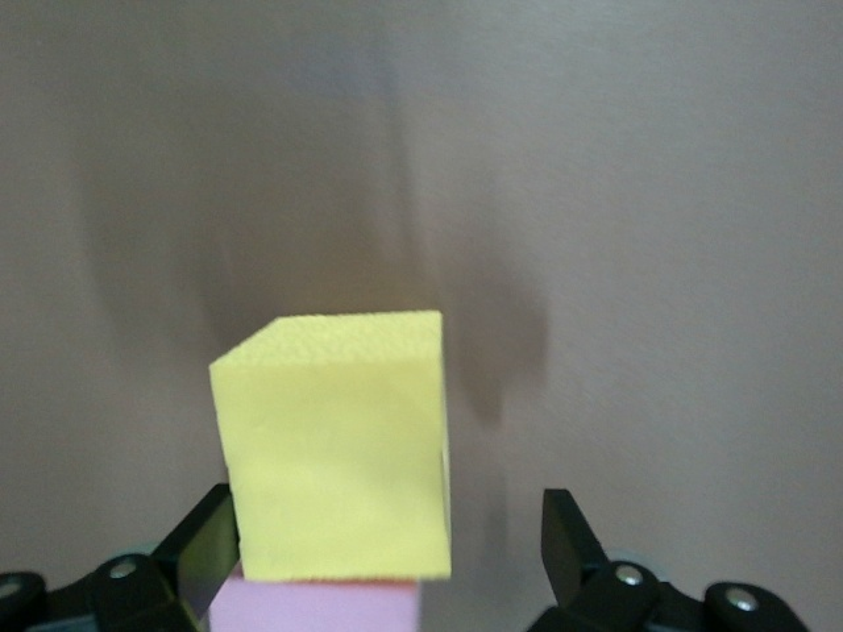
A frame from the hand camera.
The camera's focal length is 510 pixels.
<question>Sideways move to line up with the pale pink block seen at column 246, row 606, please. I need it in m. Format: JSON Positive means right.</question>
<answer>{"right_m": -0.039}</answer>
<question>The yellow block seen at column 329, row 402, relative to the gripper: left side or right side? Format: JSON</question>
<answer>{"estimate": "left"}</answer>
